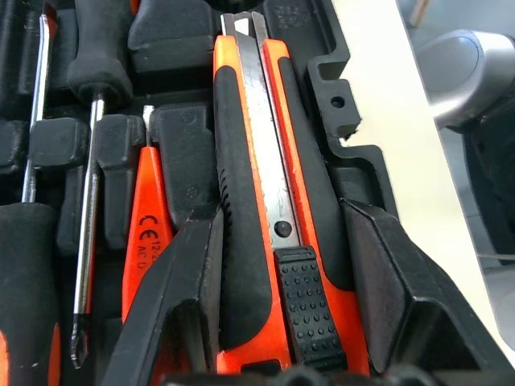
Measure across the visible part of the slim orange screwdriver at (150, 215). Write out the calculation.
Real size: about 1.2 cm
Edges: (132, 213), (168, 217)
Apparent size = sqrt((168 - 132)^2 + (217 - 213)^2) = 36 px
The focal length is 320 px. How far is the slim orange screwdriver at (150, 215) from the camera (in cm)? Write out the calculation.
Distance = focal length * real size / apparent size = 320 * 1.2 / 36 = 10.7 cm
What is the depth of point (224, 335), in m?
0.085
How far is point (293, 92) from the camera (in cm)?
11.4
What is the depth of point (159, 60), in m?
0.125
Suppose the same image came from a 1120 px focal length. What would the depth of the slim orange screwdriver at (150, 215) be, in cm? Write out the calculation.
Distance = focal length * real size / apparent size = 1120 * 1.2 / 36 = 37.3 cm
